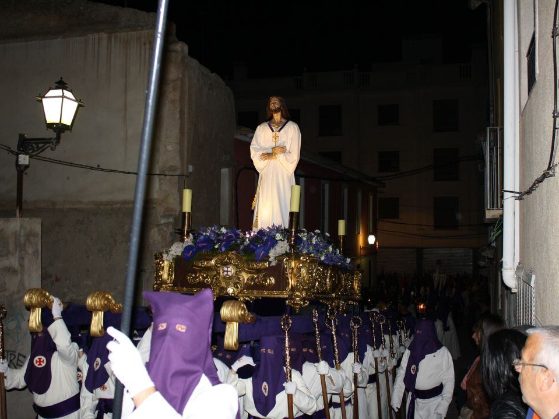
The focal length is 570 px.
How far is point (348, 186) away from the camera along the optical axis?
72.2 feet

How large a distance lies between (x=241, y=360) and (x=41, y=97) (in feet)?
17.4

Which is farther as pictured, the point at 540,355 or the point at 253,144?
the point at 253,144

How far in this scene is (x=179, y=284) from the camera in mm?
6087

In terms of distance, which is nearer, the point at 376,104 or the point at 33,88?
the point at 33,88

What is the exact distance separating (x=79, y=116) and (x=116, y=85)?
939 millimetres

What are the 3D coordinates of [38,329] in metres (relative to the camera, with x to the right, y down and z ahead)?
(-2.25, 1.12, 5.33)

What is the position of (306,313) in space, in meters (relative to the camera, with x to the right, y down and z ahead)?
(0.36, 1.36, 7.45)

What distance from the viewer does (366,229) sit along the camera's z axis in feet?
82.0

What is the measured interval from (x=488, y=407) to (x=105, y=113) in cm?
856

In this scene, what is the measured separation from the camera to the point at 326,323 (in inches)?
263

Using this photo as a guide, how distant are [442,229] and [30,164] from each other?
853 inches

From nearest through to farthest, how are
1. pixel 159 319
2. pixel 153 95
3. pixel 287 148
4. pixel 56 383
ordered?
1. pixel 153 95
2. pixel 159 319
3. pixel 56 383
4. pixel 287 148

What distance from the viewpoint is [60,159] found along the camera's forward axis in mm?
11002

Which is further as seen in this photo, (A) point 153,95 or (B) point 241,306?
(B) point 241,306

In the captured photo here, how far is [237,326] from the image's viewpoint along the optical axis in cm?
460

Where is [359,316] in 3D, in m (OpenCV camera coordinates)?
(1.04, 1.40, 7.43)

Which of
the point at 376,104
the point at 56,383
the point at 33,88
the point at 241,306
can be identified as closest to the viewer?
the point at 241,306

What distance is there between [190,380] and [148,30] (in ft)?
29.5

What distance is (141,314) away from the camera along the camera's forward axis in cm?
559

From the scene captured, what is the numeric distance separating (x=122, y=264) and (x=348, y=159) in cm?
2014

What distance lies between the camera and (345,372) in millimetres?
6613

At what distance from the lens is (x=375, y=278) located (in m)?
27.7
